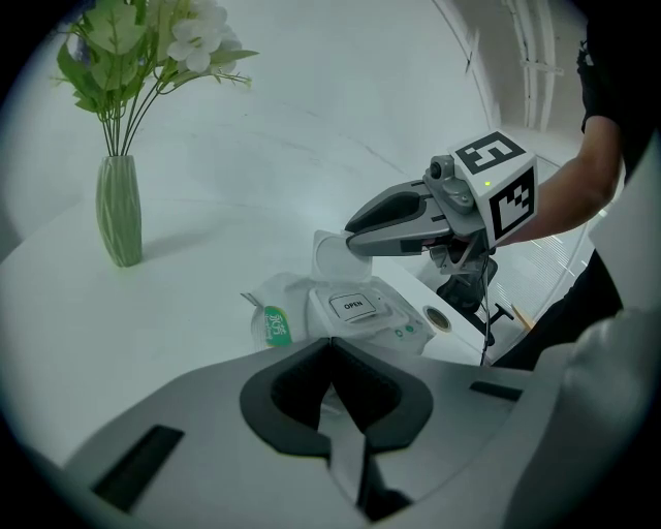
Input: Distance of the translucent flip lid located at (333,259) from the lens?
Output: Looks like 0.16 m.
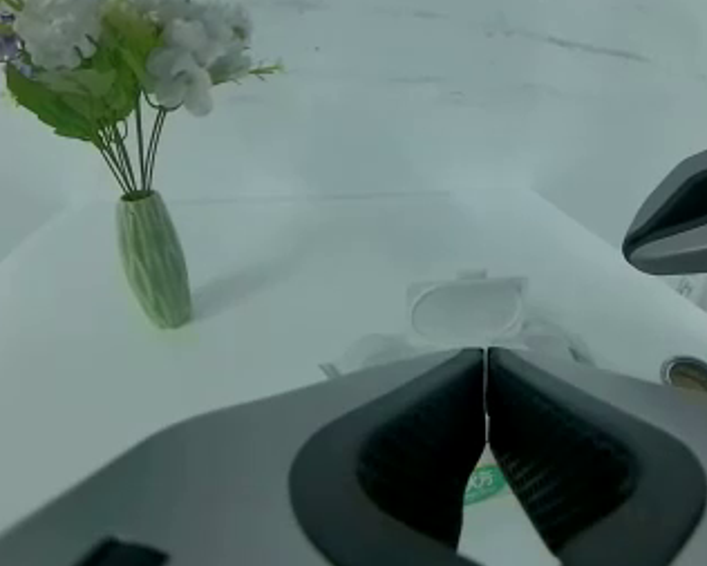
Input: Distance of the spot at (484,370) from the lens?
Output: Looks like 0.11 m.
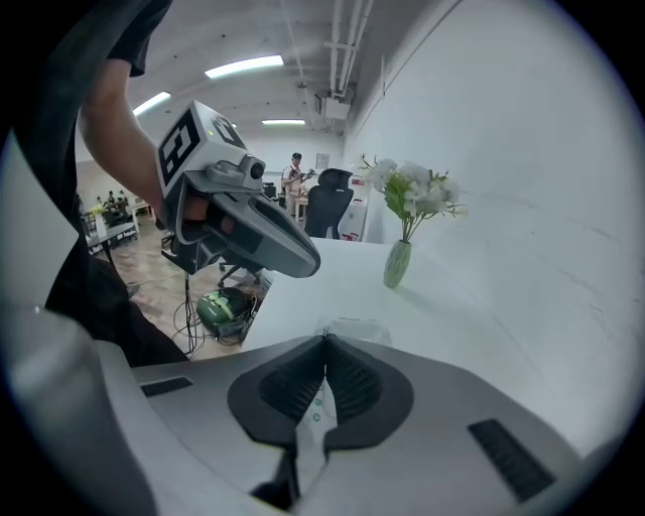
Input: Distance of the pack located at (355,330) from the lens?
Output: Looks like 0.22 m.
